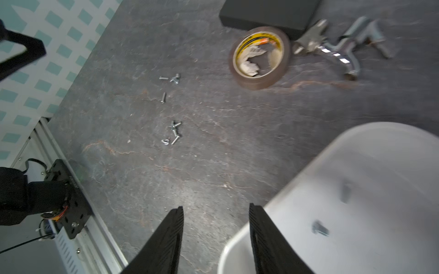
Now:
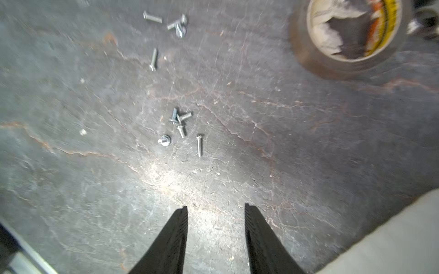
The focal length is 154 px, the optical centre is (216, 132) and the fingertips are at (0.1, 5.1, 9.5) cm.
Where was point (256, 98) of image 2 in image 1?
[215, 108]
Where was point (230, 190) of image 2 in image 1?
[202, 165]
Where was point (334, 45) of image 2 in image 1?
[253, 70]
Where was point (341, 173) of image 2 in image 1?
[271, 146]
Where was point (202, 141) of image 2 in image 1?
[187, 137]
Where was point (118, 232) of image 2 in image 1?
[140, 198]
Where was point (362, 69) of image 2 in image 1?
[272, 79]
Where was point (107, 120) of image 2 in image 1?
[140, 133]
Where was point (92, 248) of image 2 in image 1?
[126, 210]
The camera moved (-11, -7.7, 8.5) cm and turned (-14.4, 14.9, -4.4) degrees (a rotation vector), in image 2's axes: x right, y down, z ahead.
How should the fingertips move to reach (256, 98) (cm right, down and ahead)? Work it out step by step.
Same point in image 1: (215, 108)
Lens distortion: small
Corrected for the turn = (215, 108) rotated by (14.4, -14.9, 4.4) degrees = (176, 62)
Parallax in x = 176 - 256 = -80 px
Pixels from centre = 176 - 216 = -40 px
Depth = (focal length × move right - pixels from centre × move ahead) / parallax = (154 × (-11) - (-40) × 8.5) / (-80) = (-1694 - (-340)) / (-80) = -1354 / (-80) = 16.9 cm
Right of the camera ≈ 4.4 cm
Down from the camera ≈ -3.5 cm
From the fingertips = (right, down, depth) - fingertips = (4.4, -3.5, 16.9) - (0.1, 5.1, 9.5) = (4.3, -8.6, 7.4) cm
Between the fingers? no
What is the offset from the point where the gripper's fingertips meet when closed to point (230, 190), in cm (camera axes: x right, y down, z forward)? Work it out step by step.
Same point in image 1: (202, 165)
Lens distortion: small
Corrected for the turn = (202, 165) rotated by (14.4, -14.9, 4.4) degrees = (159, 124)
Parallax in x = 159 - 230 = -71 px
Pixels from centre = 159 - 216 = -57 px
Depth = (focal length × move right - pixels from centre × move ahead) / parallax = (154 × (-11) - (-57) × 8.5) / (-71) = (-1694 - (-484.5)) / (-71) = -1209.5 / (-71) = 17.0 cm
Right of the camera ≈ 1.5 cm
Down from the camera ≈ 6.0 cm
From the fingertips = (right, down, depth) - fingertips = (1.5, 6.0, 17.0) - (0.1, 5.1, 9.5) = (1.4, 0.9, 7.5) cm
Between the fingers? no
